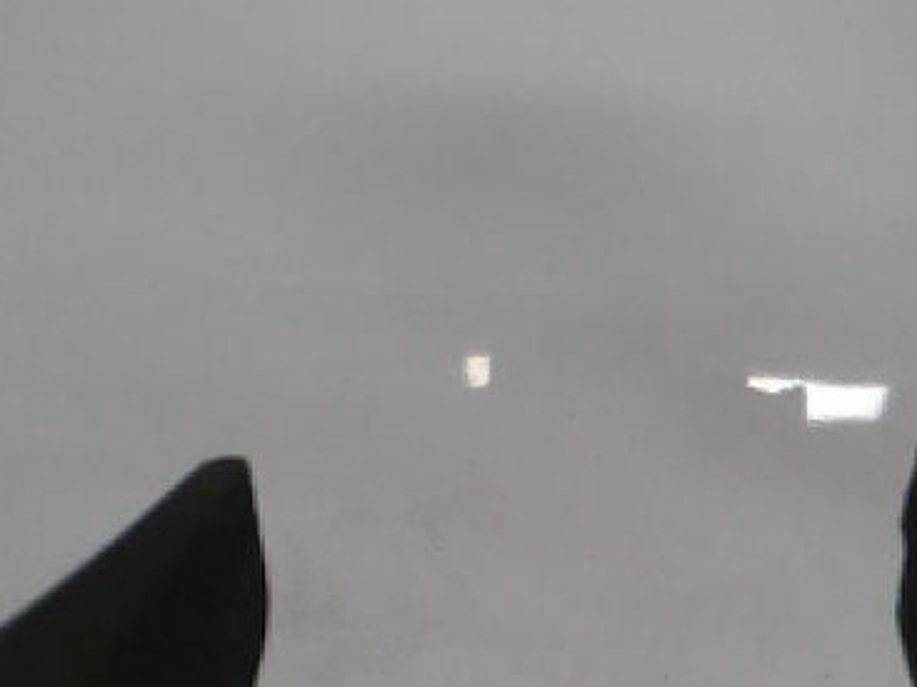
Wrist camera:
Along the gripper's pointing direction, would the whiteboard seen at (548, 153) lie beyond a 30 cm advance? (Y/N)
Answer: N
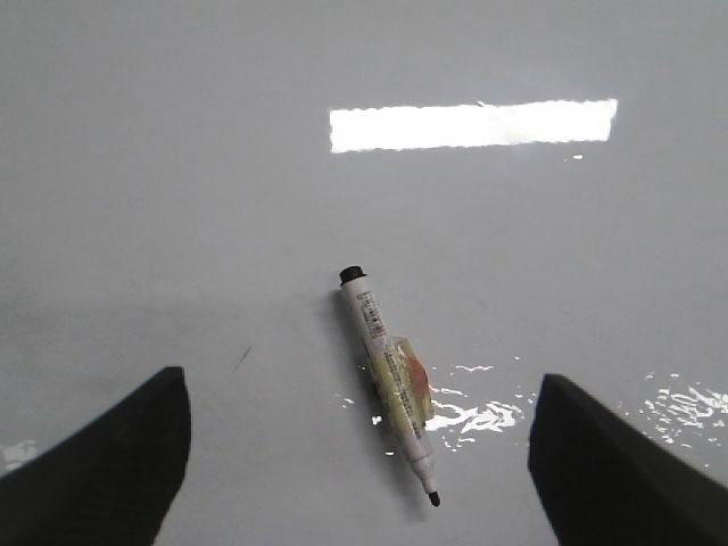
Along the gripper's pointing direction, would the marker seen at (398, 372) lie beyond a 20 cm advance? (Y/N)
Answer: N
